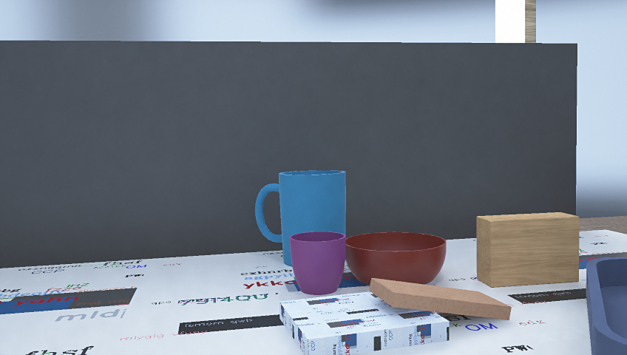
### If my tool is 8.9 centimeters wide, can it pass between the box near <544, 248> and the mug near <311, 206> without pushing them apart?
yes

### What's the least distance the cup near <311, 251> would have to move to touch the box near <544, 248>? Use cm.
about 13.9 centimeters

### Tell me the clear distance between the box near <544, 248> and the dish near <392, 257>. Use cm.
about 3.1 centimeters

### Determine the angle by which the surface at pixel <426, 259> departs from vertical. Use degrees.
about 5 deg

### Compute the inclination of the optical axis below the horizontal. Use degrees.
about 4 deg

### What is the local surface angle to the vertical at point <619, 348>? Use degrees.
about 0 deg

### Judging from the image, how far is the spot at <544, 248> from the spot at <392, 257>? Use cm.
about 15.4 centimeters

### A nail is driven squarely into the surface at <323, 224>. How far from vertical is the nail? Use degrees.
about 88 deg

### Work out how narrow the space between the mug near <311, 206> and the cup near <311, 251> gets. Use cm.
about 6.0 centimeters

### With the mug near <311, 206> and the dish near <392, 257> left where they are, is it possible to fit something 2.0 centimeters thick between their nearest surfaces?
yes

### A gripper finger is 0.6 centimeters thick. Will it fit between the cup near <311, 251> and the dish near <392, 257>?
yes

